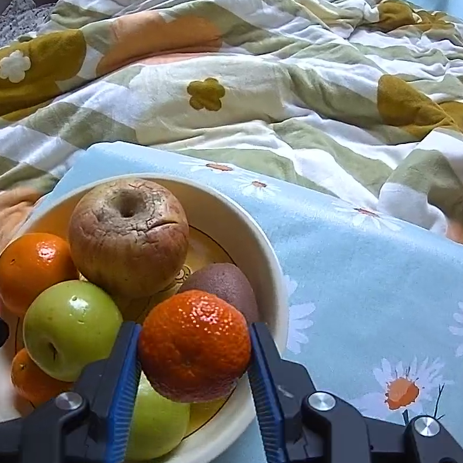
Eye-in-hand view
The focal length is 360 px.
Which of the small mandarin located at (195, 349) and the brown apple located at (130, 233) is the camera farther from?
brown apple
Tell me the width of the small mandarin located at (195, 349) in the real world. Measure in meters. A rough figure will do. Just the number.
0.03
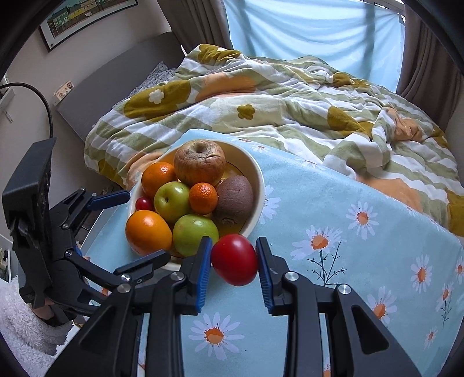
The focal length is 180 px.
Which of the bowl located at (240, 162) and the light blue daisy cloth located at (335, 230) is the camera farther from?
bowl
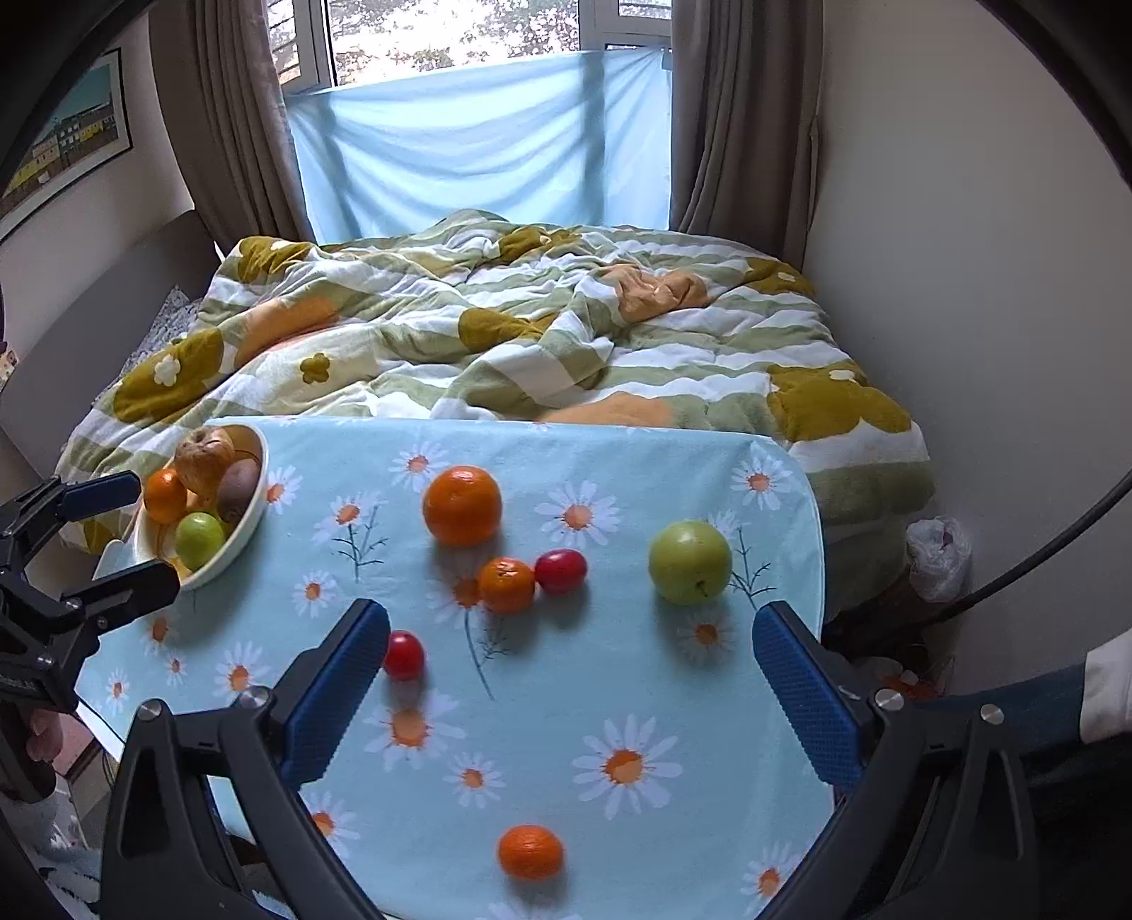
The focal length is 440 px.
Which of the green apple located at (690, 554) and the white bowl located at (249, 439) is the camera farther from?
white bowl
